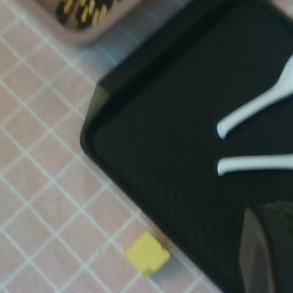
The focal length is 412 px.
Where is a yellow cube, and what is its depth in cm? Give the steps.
Location: (147, 253)
Opposite edges: (134, 242), (160, 267)
Apparent span = sqrt((160 - 134)^2 + (267 - 242)^2) = 36 px
Physical span: about 3.6 cm
Distance from the camera = focal length * physical span / apparent span = 412 * 3.6 / 36 = 41.2 cm
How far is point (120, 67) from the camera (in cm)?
48.5
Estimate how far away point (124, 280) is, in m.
0.45
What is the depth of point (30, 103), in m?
0.50
